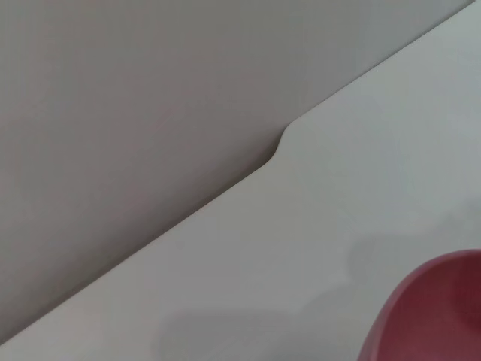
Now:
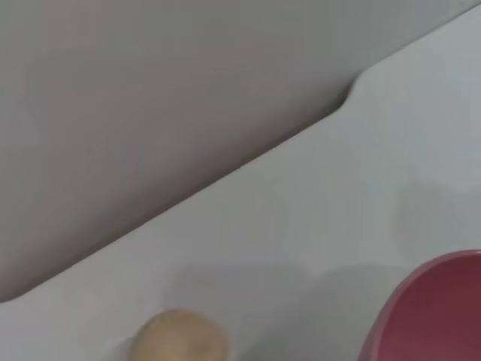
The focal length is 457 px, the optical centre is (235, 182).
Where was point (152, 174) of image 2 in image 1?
[65, 249]
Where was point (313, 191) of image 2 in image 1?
[230, 251]
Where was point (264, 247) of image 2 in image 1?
[182, 313]
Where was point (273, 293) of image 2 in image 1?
out of view
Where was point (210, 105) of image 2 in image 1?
[118, 176]
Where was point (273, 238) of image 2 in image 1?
[190, 303]
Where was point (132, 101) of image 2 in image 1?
[31, 182]
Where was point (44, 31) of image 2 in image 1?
out of view
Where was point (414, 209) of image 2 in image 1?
[324, 261]
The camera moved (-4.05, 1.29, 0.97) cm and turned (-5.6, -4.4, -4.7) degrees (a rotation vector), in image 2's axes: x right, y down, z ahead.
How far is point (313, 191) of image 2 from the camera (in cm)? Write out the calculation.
In image 1: (230, 251)
Lens distortion: small
With the camera's turn undone = (230, 251) rotated by (5.6, 4.4, 4.7) degrees = (261, 207)
Shift in x = 261 − 313 = -52 px
Pixels from centre = 261 − 235 = 26 px
Depth = (focal length × move right − pixels from centre × move ahead) / shift = (457 × (-4.05) − 26 × 0.97) / (-52) = (-1850.85 − 25.22) / (-52) = -1876.07 / (-52) = 36.1 cm
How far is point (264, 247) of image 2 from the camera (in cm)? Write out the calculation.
In image 1: (182, 313)
Lens distortion: small
With the camera's turn undone = (182, 313) rotated by (5.6, 4.4, 4.7) degrees = (210, 262)
Shift in x = 210 − 264 = -54 px
Pixels from centre = 210 − 235 = -25 px
Depth = (focal length × move right − pixels from centre × move ahead) / shift = (457 × (-4.05) − (-25) × 0.97) / (-54) = (-1850.85 − (-24.25)) / (-54) = -1826.6 / (-54) = 33.8 cm
